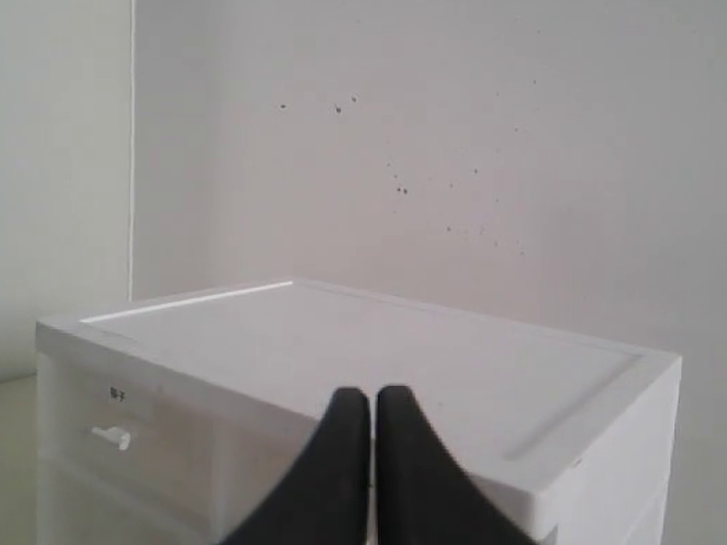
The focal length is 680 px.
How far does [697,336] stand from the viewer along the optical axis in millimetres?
590

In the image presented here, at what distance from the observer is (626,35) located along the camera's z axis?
59.4 cm

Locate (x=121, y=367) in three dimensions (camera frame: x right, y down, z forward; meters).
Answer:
(-0.140, 0.055, 0.404)

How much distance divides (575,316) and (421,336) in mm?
247

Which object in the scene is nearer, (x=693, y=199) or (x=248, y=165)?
(x=693, y=199)

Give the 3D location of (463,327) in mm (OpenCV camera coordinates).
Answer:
(73, 40, 497)

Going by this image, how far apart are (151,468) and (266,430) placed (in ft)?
0.338

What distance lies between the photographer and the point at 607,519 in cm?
34.7

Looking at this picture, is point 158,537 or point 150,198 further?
point 150,198

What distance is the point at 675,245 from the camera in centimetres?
59.1

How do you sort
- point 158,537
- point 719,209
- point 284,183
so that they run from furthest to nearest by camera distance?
point 284,183, point 719,209, point 158,537

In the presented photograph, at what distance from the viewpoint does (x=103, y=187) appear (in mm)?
1000

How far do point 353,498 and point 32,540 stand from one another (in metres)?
0.618

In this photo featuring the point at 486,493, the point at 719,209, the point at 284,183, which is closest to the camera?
the point at 486,493

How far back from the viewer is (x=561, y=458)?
0.287 m

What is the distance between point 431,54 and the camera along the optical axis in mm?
711

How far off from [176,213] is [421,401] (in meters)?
0.724

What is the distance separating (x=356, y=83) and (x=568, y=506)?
588 mm

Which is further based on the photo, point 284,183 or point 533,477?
point 284,183

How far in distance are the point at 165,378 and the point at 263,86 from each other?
1.846ft

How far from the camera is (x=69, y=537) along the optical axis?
0.459 meters

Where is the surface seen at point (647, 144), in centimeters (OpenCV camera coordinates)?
(25.0, -11.3, 59.5)

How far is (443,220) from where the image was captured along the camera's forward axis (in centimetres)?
72.6
